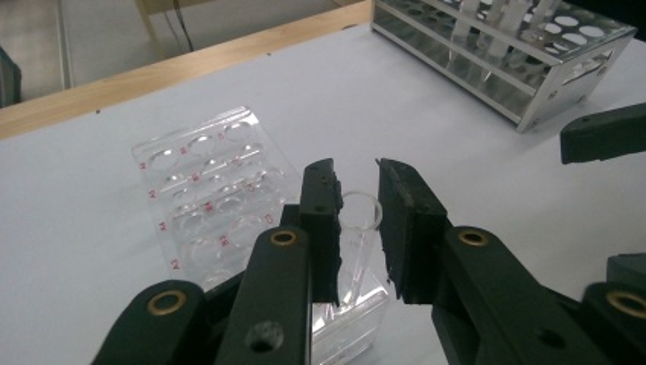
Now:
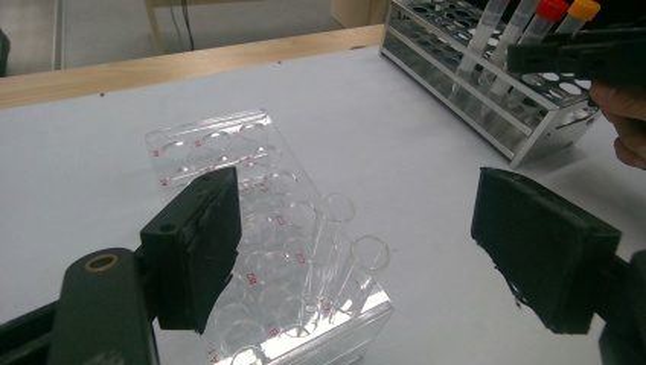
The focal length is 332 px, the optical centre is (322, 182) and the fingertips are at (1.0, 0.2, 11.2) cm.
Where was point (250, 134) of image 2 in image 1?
[235, 134]
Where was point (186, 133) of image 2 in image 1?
[172, 141]
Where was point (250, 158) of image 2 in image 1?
[237, 160]
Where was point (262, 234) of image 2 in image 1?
[252, 236]
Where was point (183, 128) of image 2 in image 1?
[170, 136]
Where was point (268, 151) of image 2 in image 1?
[255, 149]
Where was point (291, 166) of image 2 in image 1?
[279, 162]
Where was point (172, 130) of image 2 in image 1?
[159, 139]
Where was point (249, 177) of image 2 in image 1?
[238, 178]
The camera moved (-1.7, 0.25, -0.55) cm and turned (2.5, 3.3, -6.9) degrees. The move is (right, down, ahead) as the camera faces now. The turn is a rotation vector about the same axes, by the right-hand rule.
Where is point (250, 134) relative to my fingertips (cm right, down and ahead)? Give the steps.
Same point in image 1: (235, 134)
Lens distortion: small
Corrected for the turn = (235, 134) rotated by (-2.5, -3.3, 6.9) degrees = (221, 137)
Parallax in x = 221 - 250 = -29 px
Pixels from centre = 221 - 322 = -101 px
Depth = (focal length · move right - pixels from centre · move ahead) / parallax = (332 · (-1.7) - (-101) · (-0.55)) / (-29) = (-564.4 - 55.55) / (-29) = -619.95 / (-29) = 21.4 cm
Right of the camera = (x - centre x) · depth / focal length = (250 - 322) · 21.4 / 332 = -4.6 cm
Down from the camera = (y - centre y) · depth / focal length = (134 - 182) · 21.4 / 332 = -3.1 cm
From the fingertips = (right, down, depth) - fingertips = (-4.6, -3.1, 21.4) - (1.0, 0.2, 11.2) = (-5.6, -3.3, 10.2) cm
Between the fingers? no
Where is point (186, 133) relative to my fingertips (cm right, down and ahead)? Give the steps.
Same point in image 1: (172, 141)
Lens distortion: small
Corrected for the turn = (172, 141) rotated by (-2.5, -3.3, 6.9) degrees = (155, 135)
Parallax in x = 155 - 186 = -31 px
Pixels from centre = 155 - 322 = -167 px
Depth = (focal length · move right - pixels from centre · move ahead) / parallax = (332 · (-1.7) - (-167) · (-0.55)) / (-31) = (-564.4 - 91.85) / (-31) = -656.25 / (-31) = 21.2 cm
Right of the camera = (x - centre x) · depth / focal length = (186 - 322) · 21.2 / 332 = -8.7 cm
Down from the camera = (y - centre y) · depth / focal length = (133 - 182) · 21.2 / 332 = -3.1 cm
From the fingertips = (right, down, depth) - fingertips = (-8.7, -3.1, 21.2) - (1.0, 0.2, 11.2) = (-9.7, -3.3, 10.0) cm
Between the fingers? no
